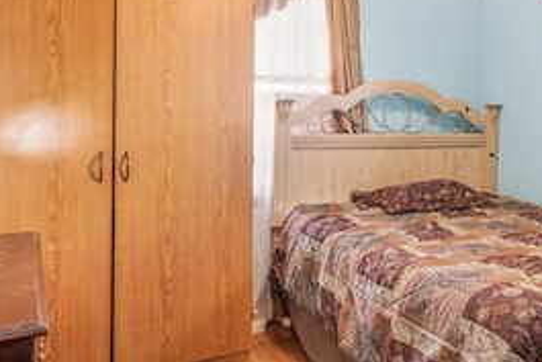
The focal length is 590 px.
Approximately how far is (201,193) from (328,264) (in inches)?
26.2

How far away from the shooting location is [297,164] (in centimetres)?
343

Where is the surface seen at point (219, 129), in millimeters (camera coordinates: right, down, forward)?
(-219, -247, 2802)

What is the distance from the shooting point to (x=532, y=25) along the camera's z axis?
3.49 meters

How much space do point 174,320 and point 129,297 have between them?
226 mm

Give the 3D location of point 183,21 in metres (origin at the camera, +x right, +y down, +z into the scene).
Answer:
(-0.38, -0.73, 2.69)

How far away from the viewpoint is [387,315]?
2.12m

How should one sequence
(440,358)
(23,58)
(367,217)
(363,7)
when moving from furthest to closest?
(363,7), (367,217), (23,58), (440,358)

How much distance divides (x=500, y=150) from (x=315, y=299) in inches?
74.4

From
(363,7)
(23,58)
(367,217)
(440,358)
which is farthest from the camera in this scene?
(363,7)

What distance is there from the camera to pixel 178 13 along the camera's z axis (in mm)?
2682

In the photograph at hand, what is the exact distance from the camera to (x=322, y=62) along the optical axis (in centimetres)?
355

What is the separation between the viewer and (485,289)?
1.81 m

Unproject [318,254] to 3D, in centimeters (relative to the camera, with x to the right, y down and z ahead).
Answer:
(24, 34, 281)

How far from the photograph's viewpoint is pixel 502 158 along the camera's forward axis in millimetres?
3837

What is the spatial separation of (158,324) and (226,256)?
40 centimetres

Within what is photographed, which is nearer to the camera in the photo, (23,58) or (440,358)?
(440,358)

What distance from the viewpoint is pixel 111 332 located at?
8.96 feet

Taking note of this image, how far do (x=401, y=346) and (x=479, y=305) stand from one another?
1.25 feet

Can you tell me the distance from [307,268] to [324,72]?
50.2 inches

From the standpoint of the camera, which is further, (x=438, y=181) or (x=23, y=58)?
(x=438, y=181)

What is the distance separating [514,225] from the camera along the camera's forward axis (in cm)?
287

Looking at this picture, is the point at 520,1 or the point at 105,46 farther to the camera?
the point at 520,1
